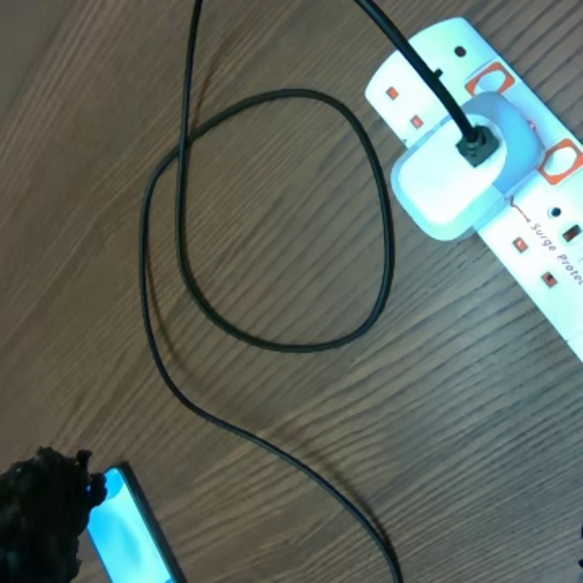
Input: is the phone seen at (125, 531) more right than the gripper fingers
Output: no
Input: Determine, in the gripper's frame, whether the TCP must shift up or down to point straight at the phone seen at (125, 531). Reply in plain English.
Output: Shift down.
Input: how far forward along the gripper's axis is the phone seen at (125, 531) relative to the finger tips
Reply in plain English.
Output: Estimated 23.7 cm.
